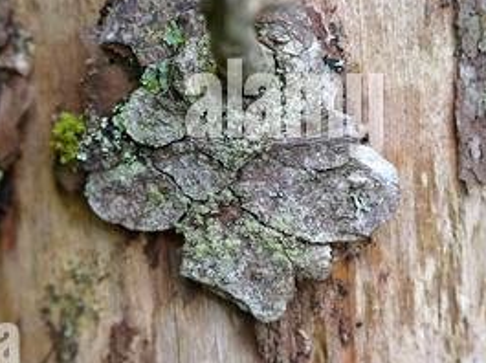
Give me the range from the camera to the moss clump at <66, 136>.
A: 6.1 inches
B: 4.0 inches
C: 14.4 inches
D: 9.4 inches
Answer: C
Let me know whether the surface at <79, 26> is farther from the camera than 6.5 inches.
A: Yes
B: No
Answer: A
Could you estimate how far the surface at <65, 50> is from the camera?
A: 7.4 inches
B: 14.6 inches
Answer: B
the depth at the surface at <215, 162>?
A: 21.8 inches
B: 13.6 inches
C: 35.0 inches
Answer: B
